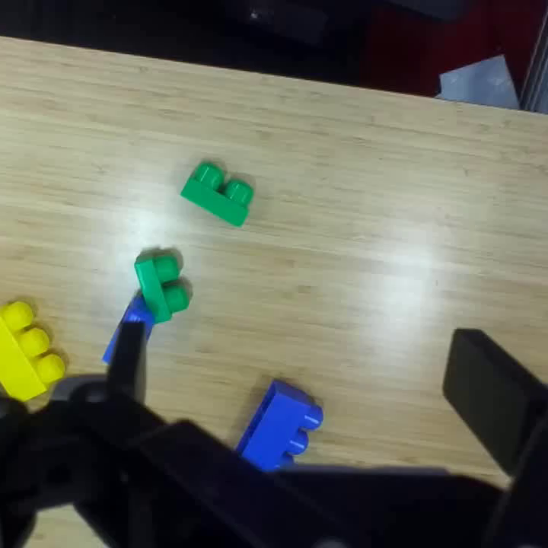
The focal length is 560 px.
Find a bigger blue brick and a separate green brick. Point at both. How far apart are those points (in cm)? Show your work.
Bigger blue brick: pixel (276, 427), depth ≈ 55.6 cm
Separate green brick: pixel (218, 194), depth ≈ 49.6 cm
Difference in the image plane ≈ 23.1 cm
Depth difference = 55.6 - 49.6 = 6.0 cm
Distance = sqrt(difference in the image plane^2 + depth difference^2) = sqrt(23.1^2 + 6.0^2) = 23.9 cm
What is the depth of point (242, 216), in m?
0.503
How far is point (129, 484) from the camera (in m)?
0.097
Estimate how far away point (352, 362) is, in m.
0.575
